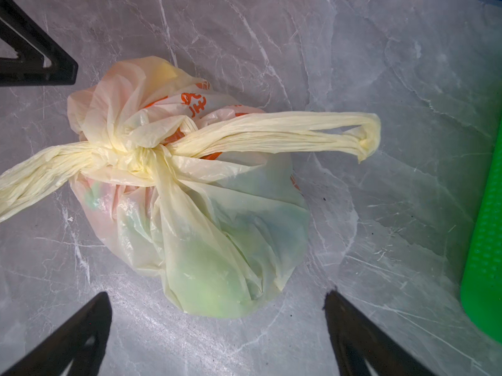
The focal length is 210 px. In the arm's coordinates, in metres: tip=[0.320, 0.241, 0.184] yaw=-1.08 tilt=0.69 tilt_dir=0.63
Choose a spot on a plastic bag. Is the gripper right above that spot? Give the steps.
Plastic bag: pixel (175, 169)
Where the gripper would land: (228, 274)
Gap right in the image ≈ -0.039 m
Gap up in the image ≈ 0.074 m
Image right, in the arm's axes = (cos(yaw), sin(yaw)) = (cos(-1.08), sin(-1.08)) = (0.471, -0.882)
Image up, in the arm's axes = (-sin(yaw), cos(yaw)) = (0.882, 0.471)
Move = gap right × image right + gap up × image up = -0.039 × (0.471, -0.882) + 0.074 × (0.882, 0.471) = (0.047, 0.069) m
Goal = tip + move = (0.320, 0.241) + (0.047, 0.069) = (0.367, 0.310) m
Length of the move = √(0.047² + 0.069²) = 0.083 m
Lined up (within 0.02 m)? 0.083 ≥ 0.02, so no
